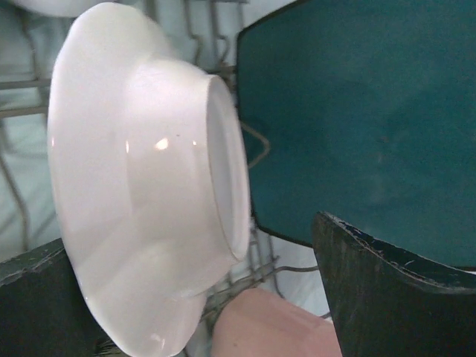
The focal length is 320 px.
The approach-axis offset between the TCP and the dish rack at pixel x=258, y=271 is 47 mm.
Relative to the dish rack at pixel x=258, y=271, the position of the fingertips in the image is higher.
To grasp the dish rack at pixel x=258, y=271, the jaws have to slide right.
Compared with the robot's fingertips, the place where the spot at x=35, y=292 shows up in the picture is lower.
